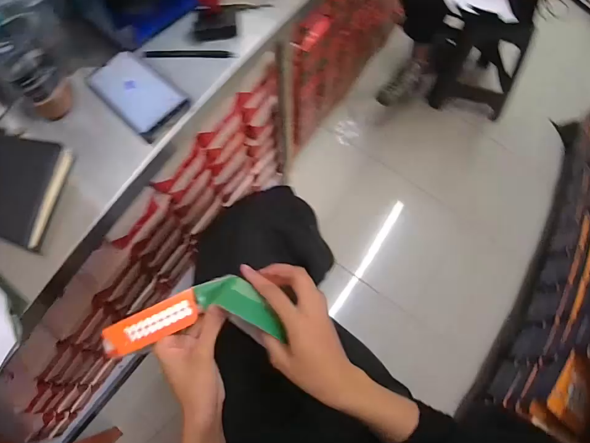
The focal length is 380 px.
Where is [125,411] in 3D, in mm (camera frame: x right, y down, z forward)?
(-530, 639, 1041)

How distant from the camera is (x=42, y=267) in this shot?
1.244 ft

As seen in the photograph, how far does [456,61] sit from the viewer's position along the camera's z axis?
1.328 m

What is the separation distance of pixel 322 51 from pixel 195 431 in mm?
879

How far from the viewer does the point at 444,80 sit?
1.356m

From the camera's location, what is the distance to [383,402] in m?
0.355

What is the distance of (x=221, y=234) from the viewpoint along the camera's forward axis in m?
0.567

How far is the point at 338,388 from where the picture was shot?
13.48 inches

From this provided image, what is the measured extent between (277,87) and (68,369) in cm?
79.8

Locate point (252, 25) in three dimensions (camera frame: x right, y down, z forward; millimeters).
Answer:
(-53, -286, 498)

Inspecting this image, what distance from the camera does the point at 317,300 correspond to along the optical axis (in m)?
0.382

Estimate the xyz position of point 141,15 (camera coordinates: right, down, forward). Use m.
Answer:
(-0.207, -0.295, 0.445)

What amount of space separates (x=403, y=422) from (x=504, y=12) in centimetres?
104.9

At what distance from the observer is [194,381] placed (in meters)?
0.332

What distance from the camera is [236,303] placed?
14.50 inches

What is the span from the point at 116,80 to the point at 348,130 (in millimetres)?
1058
